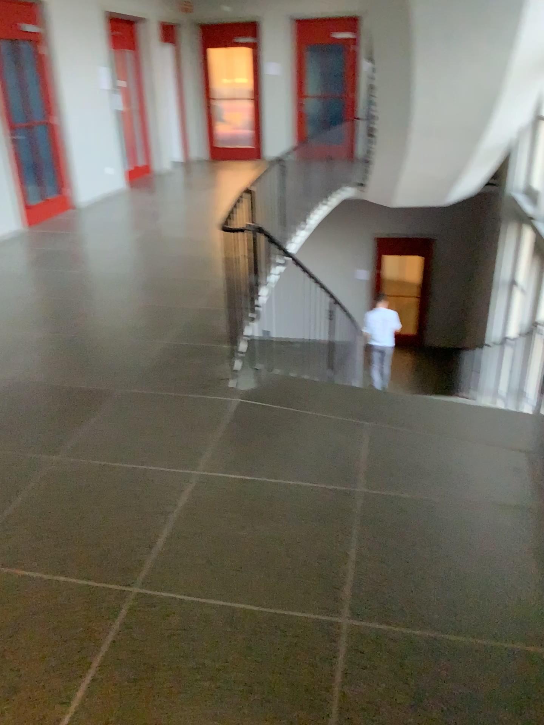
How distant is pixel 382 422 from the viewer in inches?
120

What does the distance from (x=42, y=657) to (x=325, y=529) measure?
3.47 feet

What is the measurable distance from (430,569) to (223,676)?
31.7 inches

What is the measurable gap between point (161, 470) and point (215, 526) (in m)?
0.47

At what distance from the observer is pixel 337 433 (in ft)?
9.71

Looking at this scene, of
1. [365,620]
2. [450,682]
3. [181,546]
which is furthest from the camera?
[181,546]

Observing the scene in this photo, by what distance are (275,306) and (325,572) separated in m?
2.77

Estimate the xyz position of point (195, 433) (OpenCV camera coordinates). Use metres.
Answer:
(-0.37, 0.39, 2.98)

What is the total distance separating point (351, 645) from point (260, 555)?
0.49 metres

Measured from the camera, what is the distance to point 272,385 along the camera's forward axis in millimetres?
3398

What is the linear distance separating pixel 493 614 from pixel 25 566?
162cm

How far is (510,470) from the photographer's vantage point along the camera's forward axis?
2.64 metres

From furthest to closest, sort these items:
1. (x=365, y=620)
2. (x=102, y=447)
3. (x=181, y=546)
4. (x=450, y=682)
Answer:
1. (x=102, y=447)
2. (x=181, y=546)
3. (x=365, y=620)
4. (x=450, y=682)

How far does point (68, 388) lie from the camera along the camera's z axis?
11.2 ft

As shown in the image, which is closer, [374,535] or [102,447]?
[374,535]

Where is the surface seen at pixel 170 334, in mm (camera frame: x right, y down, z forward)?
(-687, -139, 4109)

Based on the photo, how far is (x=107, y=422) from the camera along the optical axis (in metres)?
3.08

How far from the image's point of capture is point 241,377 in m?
3.54

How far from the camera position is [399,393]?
337 centimetres

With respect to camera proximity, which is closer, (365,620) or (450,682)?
(450,682)

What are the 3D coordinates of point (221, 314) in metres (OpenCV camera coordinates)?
(-0.36, -0.29, 4.38)

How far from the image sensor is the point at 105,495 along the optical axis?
2537 millimetres
